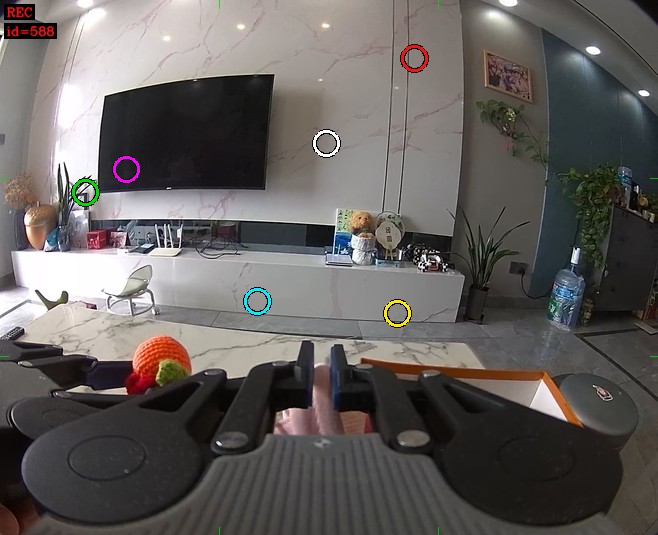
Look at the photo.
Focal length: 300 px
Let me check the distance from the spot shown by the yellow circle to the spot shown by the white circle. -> 3.5 feet
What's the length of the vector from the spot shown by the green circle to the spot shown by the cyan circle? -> 5.2 feet
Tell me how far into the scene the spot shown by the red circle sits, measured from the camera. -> 5.0 feet
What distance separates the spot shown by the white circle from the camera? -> 5.6 feet
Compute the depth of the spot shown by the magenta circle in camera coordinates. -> 5.2 feet
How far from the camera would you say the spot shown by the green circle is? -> 5.6 feet
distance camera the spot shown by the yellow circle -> 5.7 feet
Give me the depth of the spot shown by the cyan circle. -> 5.6 feet
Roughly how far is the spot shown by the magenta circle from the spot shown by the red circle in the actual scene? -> 6.4 feet
